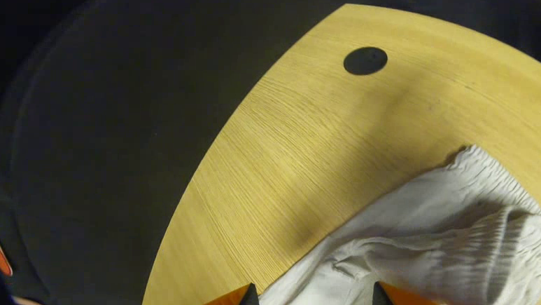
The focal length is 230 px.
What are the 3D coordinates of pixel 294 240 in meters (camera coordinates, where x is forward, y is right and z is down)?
(0.214, 0.024, 0.103)

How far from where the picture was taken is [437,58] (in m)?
0.185

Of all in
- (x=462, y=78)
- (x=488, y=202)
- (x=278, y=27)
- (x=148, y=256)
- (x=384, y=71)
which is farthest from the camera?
(x=148, y=256)

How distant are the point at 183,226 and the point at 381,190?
1.105 feet

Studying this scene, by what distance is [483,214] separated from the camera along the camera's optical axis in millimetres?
105

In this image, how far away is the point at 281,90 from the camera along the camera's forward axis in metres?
0.316

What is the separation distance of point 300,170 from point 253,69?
0.207 m

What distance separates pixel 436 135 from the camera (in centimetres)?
16.3

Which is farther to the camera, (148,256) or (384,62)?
(148,256)

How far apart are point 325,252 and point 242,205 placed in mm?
135

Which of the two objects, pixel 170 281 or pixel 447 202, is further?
pixel 170 281

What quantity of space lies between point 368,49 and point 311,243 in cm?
28.1

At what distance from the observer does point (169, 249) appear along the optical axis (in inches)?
15.13

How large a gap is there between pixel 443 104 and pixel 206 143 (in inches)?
13.34

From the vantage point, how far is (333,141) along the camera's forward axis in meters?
0.230

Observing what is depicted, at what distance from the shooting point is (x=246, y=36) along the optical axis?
28.4 cm

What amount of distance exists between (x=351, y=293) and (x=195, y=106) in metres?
0.325

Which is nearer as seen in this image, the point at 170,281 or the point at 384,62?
the point at 384,62

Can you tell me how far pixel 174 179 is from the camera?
36.2cm

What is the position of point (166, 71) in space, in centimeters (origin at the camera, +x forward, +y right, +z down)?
(25.3, -13.8, -12.4)

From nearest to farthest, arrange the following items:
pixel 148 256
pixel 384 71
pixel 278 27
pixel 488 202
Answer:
1. pixel 488 202
2. pixel 384 71
3. pixel 278 27
4. pixel 148 256

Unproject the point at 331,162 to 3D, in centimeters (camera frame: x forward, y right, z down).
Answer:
(22.2, 6.2, 1.1)

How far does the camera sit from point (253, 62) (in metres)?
0.325
